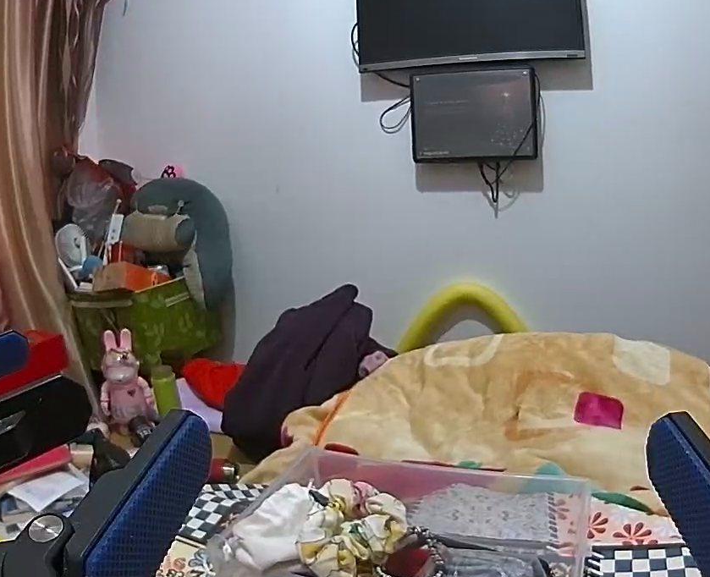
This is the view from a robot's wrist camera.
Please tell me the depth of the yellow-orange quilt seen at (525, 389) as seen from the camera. 0.87 m.
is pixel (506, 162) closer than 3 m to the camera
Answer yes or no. Yes.
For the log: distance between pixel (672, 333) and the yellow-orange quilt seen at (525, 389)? 0.96 m.
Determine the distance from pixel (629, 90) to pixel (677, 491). 1.63 m.
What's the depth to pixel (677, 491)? 0.08 m.
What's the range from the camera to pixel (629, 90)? 1.36 m.
